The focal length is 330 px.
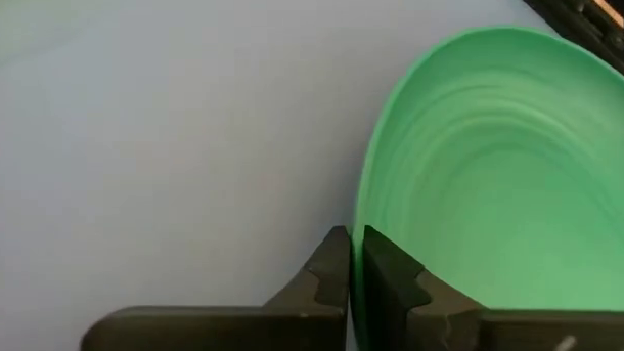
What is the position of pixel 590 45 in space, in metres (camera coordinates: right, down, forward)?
(0.258, -0.120, 0.300)

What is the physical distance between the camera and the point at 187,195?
13.0cm

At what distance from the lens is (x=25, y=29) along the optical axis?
0.434 feet

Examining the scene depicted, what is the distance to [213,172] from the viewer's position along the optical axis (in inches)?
5.41

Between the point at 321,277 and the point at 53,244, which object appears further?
the point at 53,244

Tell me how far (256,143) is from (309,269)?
0.088 metres

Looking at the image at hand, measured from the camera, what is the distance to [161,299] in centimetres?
11.3

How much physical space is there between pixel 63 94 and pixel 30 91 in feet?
0.033

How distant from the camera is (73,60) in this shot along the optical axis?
134mm

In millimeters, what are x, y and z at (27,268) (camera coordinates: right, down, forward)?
(-88, 29, 103)

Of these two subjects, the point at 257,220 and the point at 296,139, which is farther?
the point at 296,139

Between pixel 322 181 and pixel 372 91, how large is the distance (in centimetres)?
6.9

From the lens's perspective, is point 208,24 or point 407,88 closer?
point 407,88

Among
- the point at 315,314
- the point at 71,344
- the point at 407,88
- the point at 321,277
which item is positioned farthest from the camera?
the point at 407,88

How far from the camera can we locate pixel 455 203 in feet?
0.481

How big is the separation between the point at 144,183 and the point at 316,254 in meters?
0.080

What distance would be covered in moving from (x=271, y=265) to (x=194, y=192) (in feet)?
0.137

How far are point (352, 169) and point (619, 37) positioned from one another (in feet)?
1.099

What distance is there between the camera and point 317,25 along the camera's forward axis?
0.642 ft

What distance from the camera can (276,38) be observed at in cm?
18.0

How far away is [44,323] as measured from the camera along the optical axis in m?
0.099

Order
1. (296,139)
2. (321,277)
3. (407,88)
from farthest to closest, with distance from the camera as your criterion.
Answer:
(296,139) > (407,88) > (321,277)

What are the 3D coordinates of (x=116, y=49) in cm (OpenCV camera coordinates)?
(-8.4, -5.4, 14.3)
